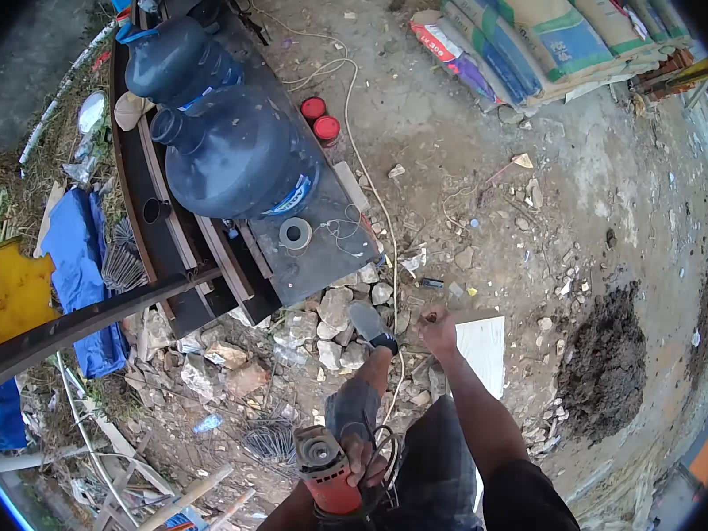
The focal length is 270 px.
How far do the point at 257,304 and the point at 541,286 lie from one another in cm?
114.7

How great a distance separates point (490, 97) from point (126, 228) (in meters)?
1.618

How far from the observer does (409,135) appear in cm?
100.6

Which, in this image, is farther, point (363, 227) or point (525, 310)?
point (525, 310)

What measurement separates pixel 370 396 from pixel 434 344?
10.35 inches

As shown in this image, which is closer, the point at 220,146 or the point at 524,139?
the point at 220,146

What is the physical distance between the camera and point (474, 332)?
81.1 centimetres

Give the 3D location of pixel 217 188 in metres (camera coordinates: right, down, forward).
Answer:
(-0.240, -0.137, 0.423)

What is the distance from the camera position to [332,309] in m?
1.029

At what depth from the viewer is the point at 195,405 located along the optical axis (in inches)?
43.21

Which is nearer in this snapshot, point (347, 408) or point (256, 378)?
point (347, 408)

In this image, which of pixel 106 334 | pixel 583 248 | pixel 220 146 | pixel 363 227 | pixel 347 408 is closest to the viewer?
pixel 220 146

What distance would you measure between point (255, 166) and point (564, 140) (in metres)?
1.386

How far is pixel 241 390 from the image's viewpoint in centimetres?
105.2

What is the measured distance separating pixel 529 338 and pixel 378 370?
0.747 meters

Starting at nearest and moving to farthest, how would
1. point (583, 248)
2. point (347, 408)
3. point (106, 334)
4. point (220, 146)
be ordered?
point (220, 146), point (347, 408), point (106, 334), point (583, 248)

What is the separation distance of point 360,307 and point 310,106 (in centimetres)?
78.6

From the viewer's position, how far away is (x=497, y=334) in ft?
2.611

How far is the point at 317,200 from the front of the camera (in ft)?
2.442

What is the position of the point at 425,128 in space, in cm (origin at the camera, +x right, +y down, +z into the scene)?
(29.8, -57.1, 99.9)

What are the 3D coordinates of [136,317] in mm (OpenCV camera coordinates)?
(-1053, 247, 985)

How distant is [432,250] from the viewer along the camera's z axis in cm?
103.6

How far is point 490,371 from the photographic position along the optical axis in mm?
803
